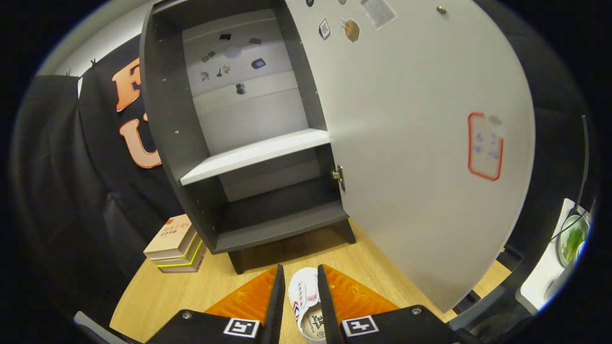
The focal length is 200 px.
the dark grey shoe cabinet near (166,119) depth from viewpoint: 35 centimetres
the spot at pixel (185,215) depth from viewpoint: 65 centimetres
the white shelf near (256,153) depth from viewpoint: 42 centimetres
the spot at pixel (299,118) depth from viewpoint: 65 centimetres
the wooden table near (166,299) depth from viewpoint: 34 centimetres
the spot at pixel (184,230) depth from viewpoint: 53 centimetres
